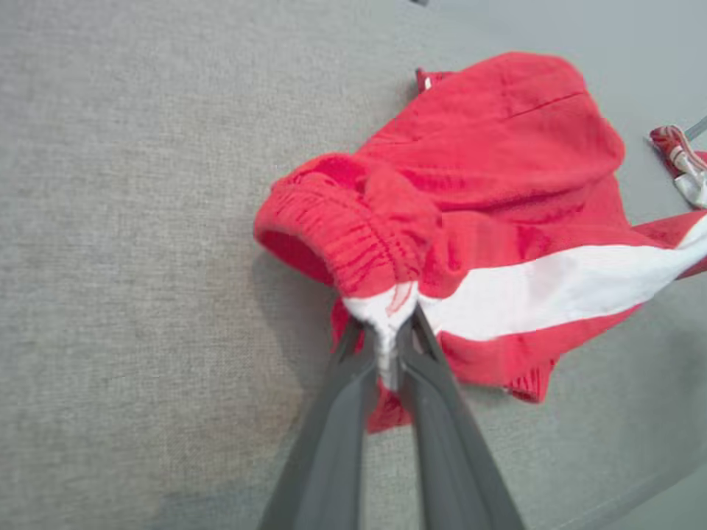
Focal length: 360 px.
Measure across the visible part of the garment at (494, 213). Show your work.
Real size ≈ 15.1 cm
Edge pixels: (414, 99), (584, 342)
Size in pixels = √((584 − 414)² + (342 − 99)²) = 297 px
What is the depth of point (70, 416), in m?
0.108
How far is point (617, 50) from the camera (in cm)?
81.7
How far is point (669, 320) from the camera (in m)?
0.294
